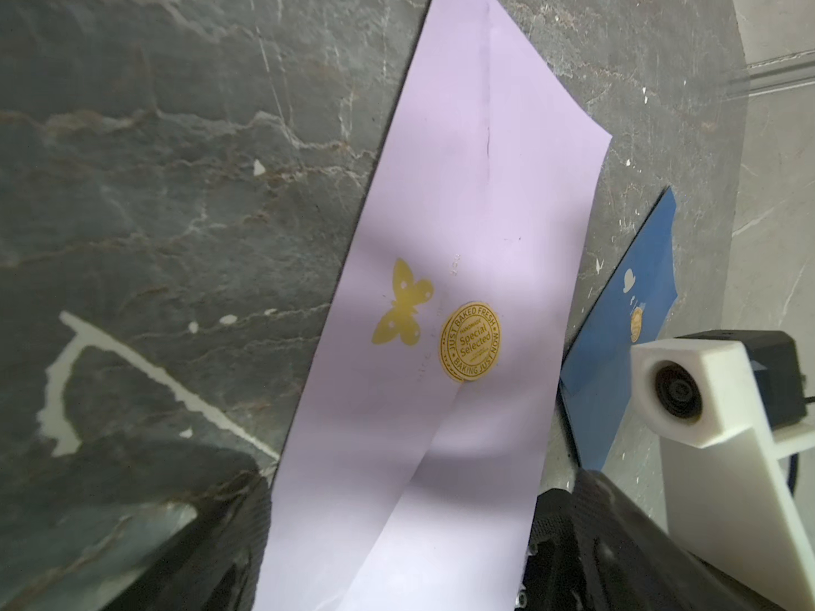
**Question:** would 14 cm of forward travel leave the gripper short of the round gold seal located at (472, 327)
Yes or no?
**Answer:** No

**Question:** Measure the gap from the fingertips to the blue envelope located at (635, 301). In cm, please. Digits only.
**Answer:** 24.9

**Question:** Project the fingertip-to-small gold butterfly vector onto the approach axis: how long is it in cm? Digits only.
**Answer:** 5.0

**Question:** Are the gripper fingertips closer than 3 cm to the lilac envelope located at (401, 515)? Yes or no?
**Answer:** No

**Question:** Does reaching the round gold seal located at (472, 327) mean moving the hand left or right?
**Answer:** right

